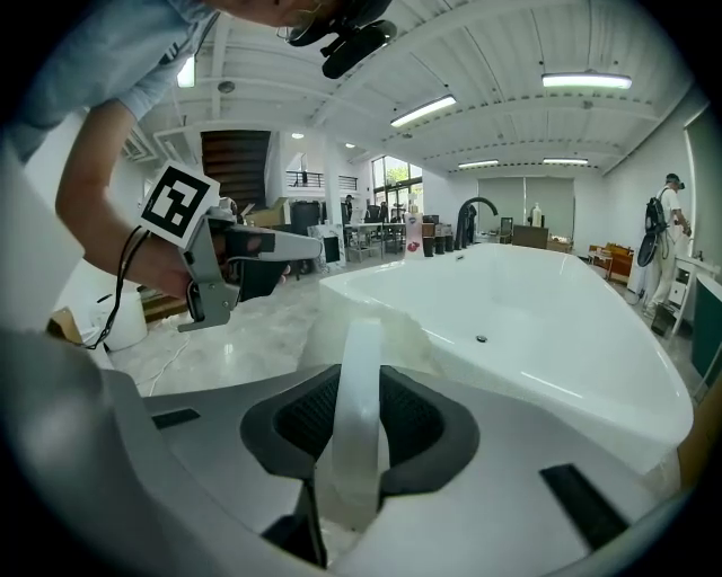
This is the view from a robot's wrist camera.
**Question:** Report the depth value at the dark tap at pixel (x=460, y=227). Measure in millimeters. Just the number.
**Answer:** 819

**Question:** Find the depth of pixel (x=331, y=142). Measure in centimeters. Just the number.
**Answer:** 271.7

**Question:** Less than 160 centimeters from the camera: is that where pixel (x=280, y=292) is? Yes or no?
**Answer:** no

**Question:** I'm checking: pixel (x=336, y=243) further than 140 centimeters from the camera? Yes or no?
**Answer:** yes

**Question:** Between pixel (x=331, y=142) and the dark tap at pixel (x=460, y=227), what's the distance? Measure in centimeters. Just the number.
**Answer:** 325.6

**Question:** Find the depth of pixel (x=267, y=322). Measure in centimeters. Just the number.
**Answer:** 128.8

